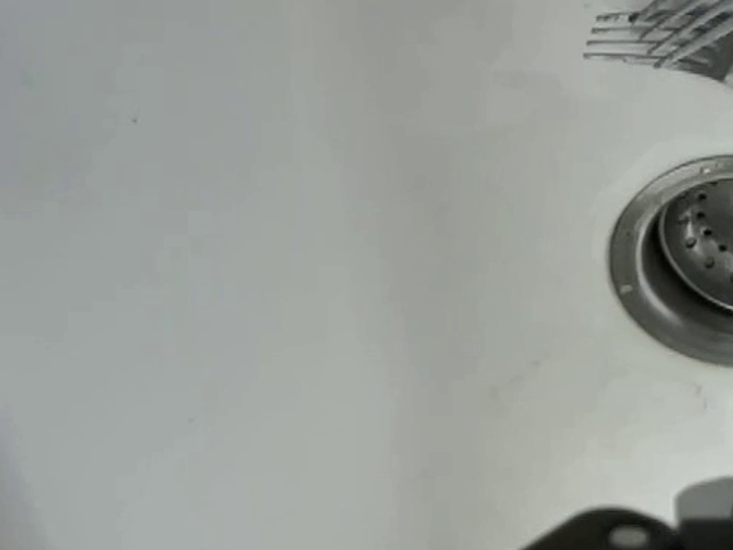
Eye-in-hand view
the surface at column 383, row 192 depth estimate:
17.7 inches
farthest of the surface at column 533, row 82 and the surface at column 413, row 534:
the surface at column 413, row 534
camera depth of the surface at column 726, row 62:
15.0 inches
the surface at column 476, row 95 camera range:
16.3 inches
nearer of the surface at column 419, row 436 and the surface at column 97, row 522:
the surface at column 97, row 522
